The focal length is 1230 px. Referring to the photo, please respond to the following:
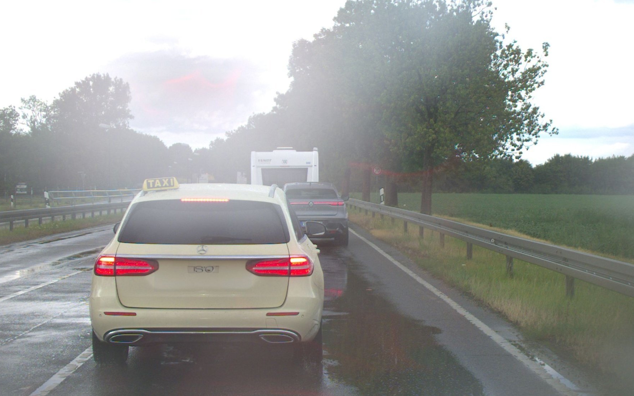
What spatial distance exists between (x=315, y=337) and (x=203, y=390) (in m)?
0.89

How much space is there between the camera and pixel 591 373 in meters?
9.81

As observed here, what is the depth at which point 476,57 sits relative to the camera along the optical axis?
51.8 metres

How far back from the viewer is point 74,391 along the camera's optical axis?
885 cm

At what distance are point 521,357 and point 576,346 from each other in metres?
0.83

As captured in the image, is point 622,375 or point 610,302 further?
point 610,302

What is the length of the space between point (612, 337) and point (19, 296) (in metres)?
8.24

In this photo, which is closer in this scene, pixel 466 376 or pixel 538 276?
pixel 466 376

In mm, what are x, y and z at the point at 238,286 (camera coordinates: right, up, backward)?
(-567, -639, -8883)

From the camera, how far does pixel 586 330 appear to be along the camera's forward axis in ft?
37.8

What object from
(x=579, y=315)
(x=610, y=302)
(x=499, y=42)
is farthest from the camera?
(x=499, y=42)

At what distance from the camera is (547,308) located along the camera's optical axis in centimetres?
1356

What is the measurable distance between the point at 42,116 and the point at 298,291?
25817 mm

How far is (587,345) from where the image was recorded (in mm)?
11060

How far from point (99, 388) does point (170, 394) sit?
51 centimetres

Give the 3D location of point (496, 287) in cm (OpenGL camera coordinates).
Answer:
(238, -118, -1627)

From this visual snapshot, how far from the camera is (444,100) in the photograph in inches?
2246

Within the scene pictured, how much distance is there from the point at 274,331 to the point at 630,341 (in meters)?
3.78

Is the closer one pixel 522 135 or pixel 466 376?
pixel 466 376

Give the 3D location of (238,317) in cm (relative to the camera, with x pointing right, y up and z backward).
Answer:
(-57, -87, -891)

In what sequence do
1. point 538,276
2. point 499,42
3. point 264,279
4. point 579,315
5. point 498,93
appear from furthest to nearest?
point 498,93
point 499,42
point 538,276
point 579,315
point 264,279

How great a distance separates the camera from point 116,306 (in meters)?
8.86

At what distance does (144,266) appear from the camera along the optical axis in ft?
29.2
